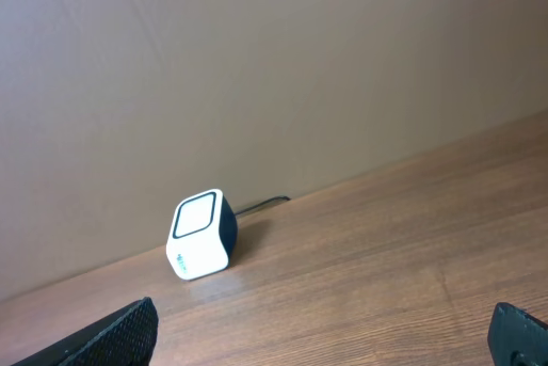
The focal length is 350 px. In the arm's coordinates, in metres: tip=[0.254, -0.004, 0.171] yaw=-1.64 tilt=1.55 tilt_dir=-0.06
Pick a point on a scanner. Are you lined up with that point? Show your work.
Scanner: pixel (204, 235)
Spot straight below the gripper: below the image
Gap right in the image ≈ -0.234 m
Gap up in the image ≈ 0.352 m
Image right, in the arm's axes = (cos(yaw), sin(yaw)) = (cos(-1.64), sin(-1.64)) = (-0.069, -0.998)
Image up, in the arm's axes = (-sin(yaw), cos(yaw)) = (0.998, -0.069)
Move = gap right · image right + gap up · image up = -0.234 · (-0.069, -0.998) + 0.352 · (0.998, -0.069) = (0.367, 0.209) m
Target = tip + move = (0.254, -0.004) + (0.367, 0.209) = (0.621, 0.205) m
Distance to move = √(0.367² + 0.209²) = 0.422 m
Lined up (within 0.02 m)? 0.422 ≥ 0.02, so no
